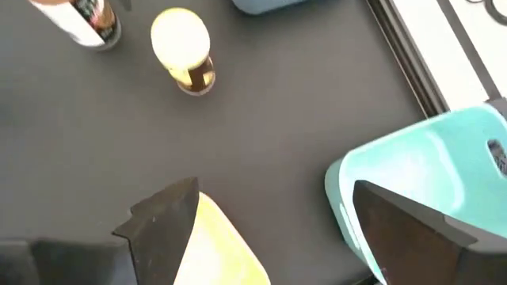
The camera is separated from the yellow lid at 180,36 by 22.6 cm.
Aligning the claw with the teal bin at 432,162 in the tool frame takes 22.9 cm to the right and 8.9 cm down.
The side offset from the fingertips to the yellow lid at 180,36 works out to 7.6 cm to the left.
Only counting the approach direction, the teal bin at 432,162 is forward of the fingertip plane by 21.8 cm.
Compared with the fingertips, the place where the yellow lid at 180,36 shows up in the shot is higher.
